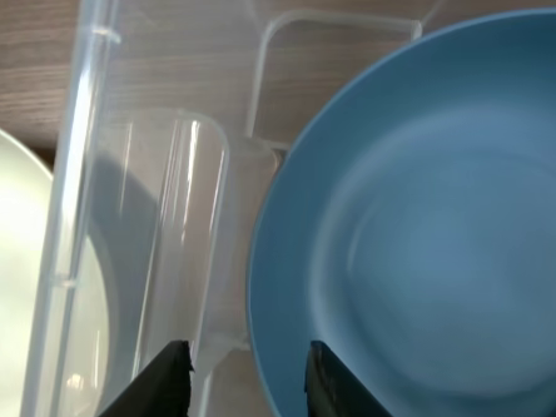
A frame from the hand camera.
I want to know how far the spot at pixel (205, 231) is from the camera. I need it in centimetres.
About 21.7 centimetres.
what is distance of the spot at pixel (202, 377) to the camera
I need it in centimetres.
About 21.6 centimetres.
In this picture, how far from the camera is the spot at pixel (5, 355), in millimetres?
About 224 millimetres.
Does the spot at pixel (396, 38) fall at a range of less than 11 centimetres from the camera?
Nope.
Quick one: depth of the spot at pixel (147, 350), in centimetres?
About 21.9 centimetres.
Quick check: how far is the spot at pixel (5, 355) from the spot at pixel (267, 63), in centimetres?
About 22.3 centimetres.
